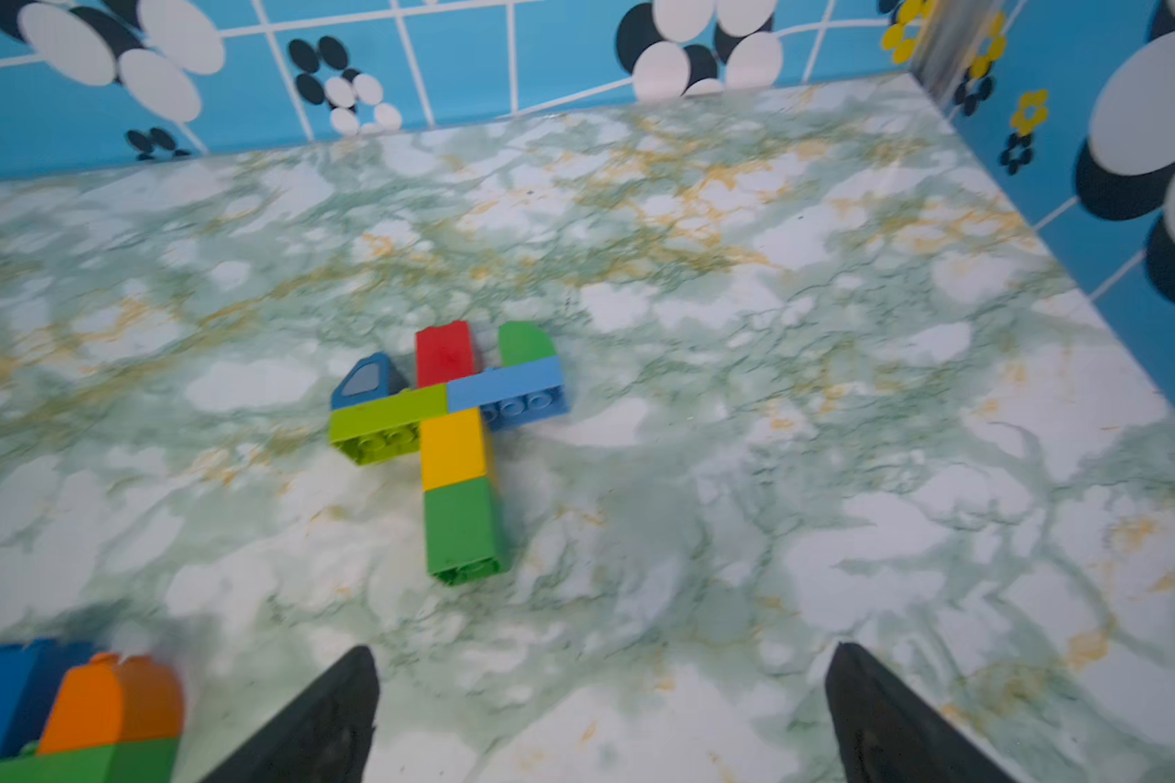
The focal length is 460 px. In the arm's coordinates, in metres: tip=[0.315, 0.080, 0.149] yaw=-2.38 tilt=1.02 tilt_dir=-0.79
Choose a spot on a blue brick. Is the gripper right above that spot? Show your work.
Blue brick: at (517, 393)
Going straight down, the gripper lands at: (604, 697)
Offset right in the picture ≈ -0.046 m
Offset up in the picture ≈ 0.132 m
Picture right, in the arm's axes = (cos(yaw), sin(yaw)) = (cos(-2.38), sin(-2.38)) = (-0.724, -0.690)
Picture up, in the arm's axes = (-sin(yaw), cos(yaw)) = (0.690, -0.724)
Move = offset right × picture right + offset up × picture up = -0.046 × (-0.724, -0.690) + 0.132 × (0.690, -0.724) = (0.124, -0.064) m
New position = tip + move = (0.315, 0.080) + (0.124, -0.064) = (0.439, 0.016) m
Length of the move = √(0.124² + (-0.064)²) = 0.140 m
Lined up (within 0.02 m)? 0.140 ≥ 0.02, so no
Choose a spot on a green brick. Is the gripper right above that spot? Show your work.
Green brick: at (465, 538)
Going straight down, the gripper lands at: (604, 697)
Offset right in the picture ≈ -0.062 m
Offset up in the picture ≈ 0.058 m
Picture right, in the arm's axes = (cos(yaw), sin(yaw)) = (cos(-2.38), sin(-2.38)) = (-0.724, -0.690)
Picture up, in the arm's axes = (-sin(yaw), cos(yaw)) = (0.690, -0.724)
Move = offset right × picture right + offset up × picture up = -0.062 × (-0.724, -0.690) + 0.058 × (0.690, -0.724) = (0.085, 0.001) m
New position = tip + move = (0.315, 0.080) + (0.085, 0.001) = (0.400, 0.081) m
Length of the move = √(0.085² + 0.001²) = 0.085 m
Lined up (within 0.02 m)? 0.085 ≥ 0.02, so no
